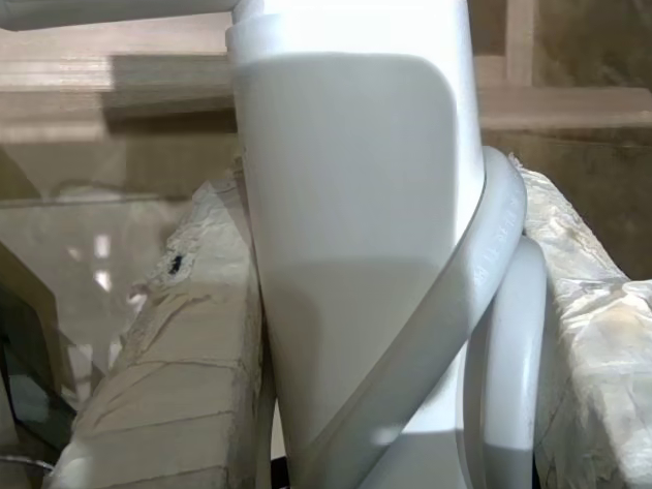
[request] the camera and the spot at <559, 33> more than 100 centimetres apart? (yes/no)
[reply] No.
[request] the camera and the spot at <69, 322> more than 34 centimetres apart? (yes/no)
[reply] Yes.
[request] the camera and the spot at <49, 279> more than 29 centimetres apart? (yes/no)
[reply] Yes.
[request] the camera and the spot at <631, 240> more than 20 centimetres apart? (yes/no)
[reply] Yes.
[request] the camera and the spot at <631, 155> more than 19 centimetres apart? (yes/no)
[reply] Yes.
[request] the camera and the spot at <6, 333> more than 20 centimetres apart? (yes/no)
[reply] Yes.
